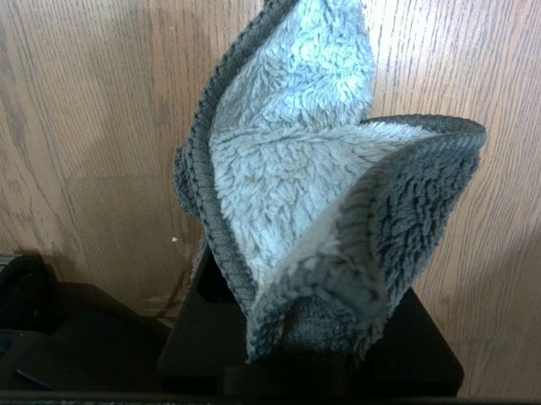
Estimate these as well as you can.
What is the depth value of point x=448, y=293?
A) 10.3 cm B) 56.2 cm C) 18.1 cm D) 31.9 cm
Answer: B
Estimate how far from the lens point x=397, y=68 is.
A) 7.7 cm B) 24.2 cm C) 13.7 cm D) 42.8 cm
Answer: D
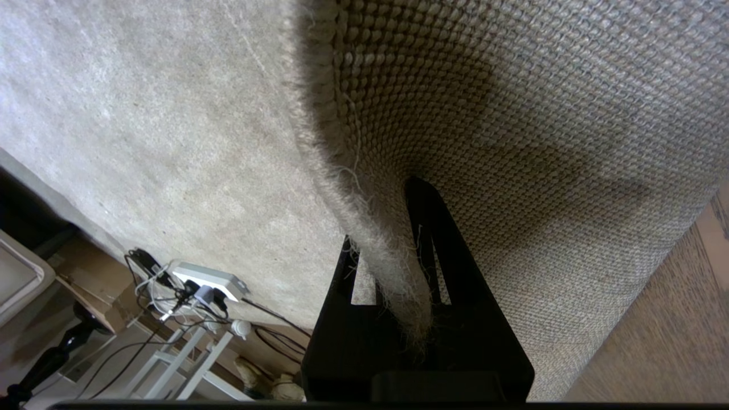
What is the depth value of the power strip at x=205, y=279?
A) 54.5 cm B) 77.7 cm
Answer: B
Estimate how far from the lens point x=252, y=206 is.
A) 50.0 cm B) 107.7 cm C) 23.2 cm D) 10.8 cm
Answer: A
